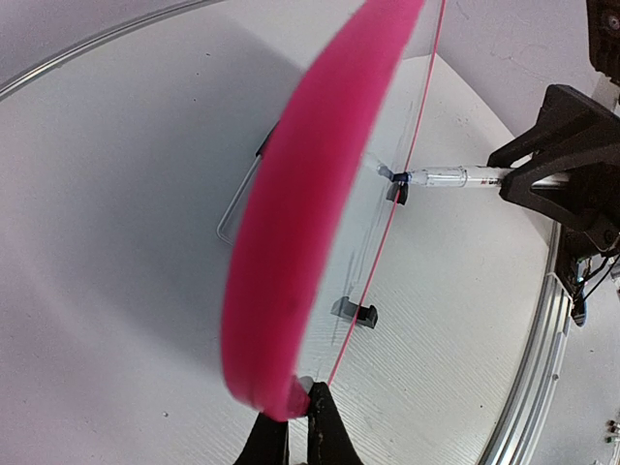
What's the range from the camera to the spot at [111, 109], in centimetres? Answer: Its depth is about 29.7 centimetres.
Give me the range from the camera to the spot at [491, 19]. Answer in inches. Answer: Maybe 19.3 inches.
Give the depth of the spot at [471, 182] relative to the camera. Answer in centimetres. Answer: Around 13.5 centimetres.
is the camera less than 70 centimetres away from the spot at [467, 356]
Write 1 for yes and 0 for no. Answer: 1
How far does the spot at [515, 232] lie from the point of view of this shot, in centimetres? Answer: 46.9 centimetres from the camera.
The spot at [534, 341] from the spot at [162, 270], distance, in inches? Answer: Estimated: 20.0 inches.
